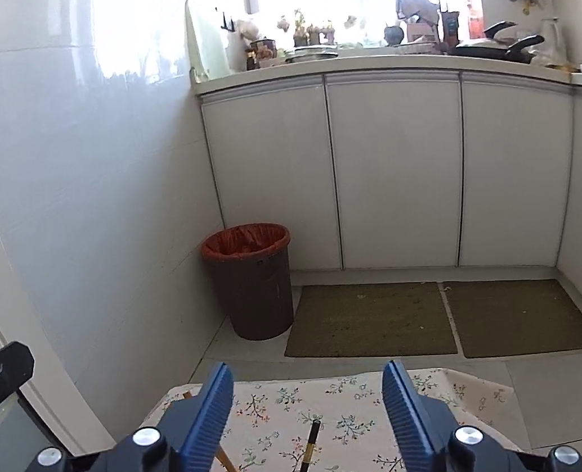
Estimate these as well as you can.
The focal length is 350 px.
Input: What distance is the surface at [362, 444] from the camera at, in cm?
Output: It's roughly 37.7 centimetres from the lens.
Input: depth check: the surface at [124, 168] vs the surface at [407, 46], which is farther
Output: Looks like the surface at [407, 46].
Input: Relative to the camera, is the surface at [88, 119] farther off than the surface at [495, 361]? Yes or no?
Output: No
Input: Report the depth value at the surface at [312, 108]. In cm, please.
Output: Estimated at 98.1 centimetres.
